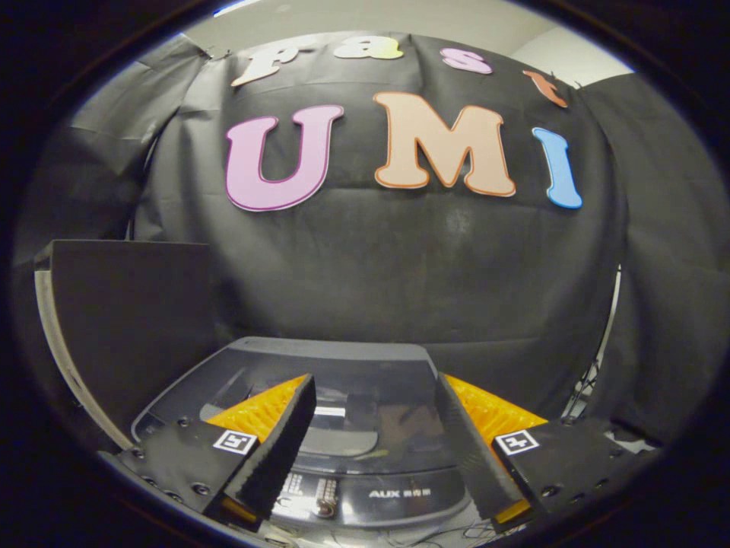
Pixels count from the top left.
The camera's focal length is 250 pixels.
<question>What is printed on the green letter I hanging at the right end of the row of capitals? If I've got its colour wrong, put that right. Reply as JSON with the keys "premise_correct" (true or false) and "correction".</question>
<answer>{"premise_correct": false, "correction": "The letter I is blue, not green."}</answer>
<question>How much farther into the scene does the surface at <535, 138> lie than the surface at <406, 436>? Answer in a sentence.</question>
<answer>The surface at <535, 138> sits deeper in the scene than the surface at <406, 436>, by 26.2 centimeters.</answer>
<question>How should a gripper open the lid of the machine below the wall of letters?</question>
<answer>Lift it gently by its front edge</answer>
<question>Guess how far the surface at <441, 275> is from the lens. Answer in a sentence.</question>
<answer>The estimated depth of the surface at <441, 275> from the camera is 50.6 centimeters.</answer>
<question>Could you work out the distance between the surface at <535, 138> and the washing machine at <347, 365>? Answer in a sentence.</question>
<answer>Measured in 3D, the distance from the surface at <535, 138> to the washing machine at <347, 365> is 78.4 centimeters.</answer>
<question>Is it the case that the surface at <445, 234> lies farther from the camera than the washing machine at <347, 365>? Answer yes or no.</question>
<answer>yes</answer>
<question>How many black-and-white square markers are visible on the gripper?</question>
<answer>Two markers</answer>
